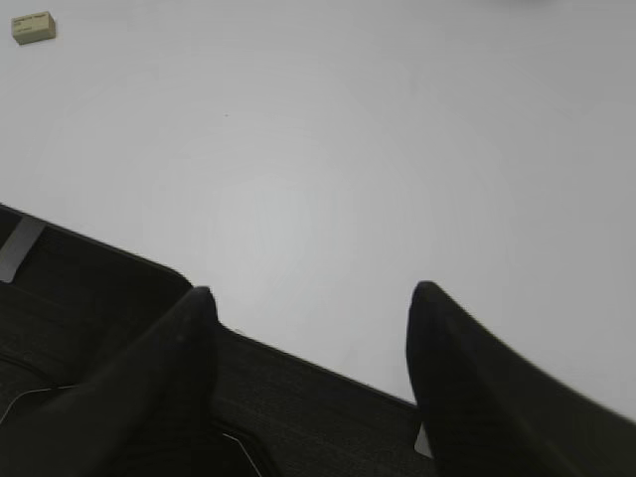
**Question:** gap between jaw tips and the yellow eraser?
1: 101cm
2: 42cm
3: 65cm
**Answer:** 2: 42cm

